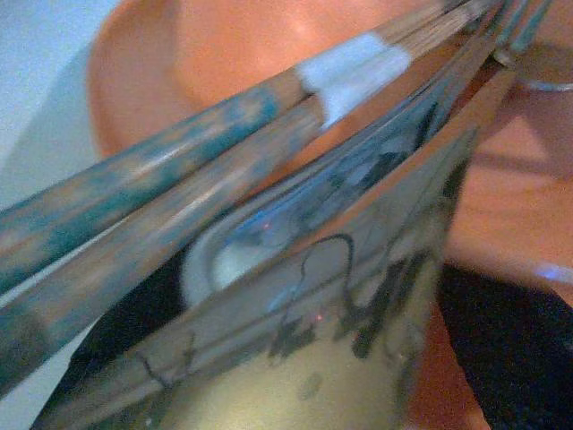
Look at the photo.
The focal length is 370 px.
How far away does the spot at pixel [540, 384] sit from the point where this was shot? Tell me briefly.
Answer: Looks like 2.3 in.
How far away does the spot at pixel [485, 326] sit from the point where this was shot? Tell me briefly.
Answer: Looks like 2.6 in.
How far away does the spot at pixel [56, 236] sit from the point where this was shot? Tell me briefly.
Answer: Looks like 2.1 in.
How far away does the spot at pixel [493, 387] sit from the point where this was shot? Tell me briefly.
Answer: Looks like 2.5 in.
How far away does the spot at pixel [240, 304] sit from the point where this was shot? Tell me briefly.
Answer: Looks like 2.2 in.
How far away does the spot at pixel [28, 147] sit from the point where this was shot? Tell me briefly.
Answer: Looks like 5.8 in.
